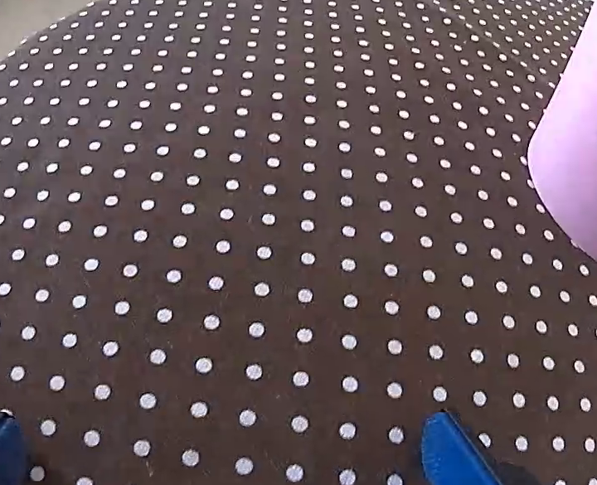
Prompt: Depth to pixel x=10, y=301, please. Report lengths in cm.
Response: 12.2

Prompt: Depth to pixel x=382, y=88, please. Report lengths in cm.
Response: 19.2

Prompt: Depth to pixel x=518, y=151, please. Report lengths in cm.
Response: 18.1

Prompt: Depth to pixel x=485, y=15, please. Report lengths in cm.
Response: 24.8

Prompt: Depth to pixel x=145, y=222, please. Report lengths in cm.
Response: 14.2

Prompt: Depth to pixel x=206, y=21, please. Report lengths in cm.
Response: 21.0

